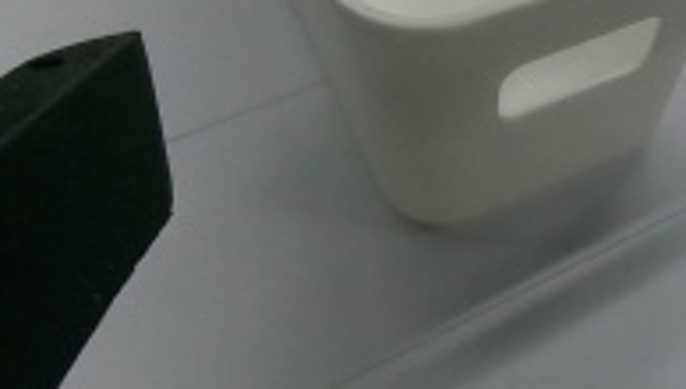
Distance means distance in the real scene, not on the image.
Query: Tell me how far it is between the spot at [645, 143] and the spot at [641, 249].
Result: 3.3 centimetres
Query: How far off is the spot at [641, 249] from whoever took this picture?
Result: 20.7 centimetres
Query: How much distance separates the camera from the spot at [595, 206]?
Result: 21.5 centimetres
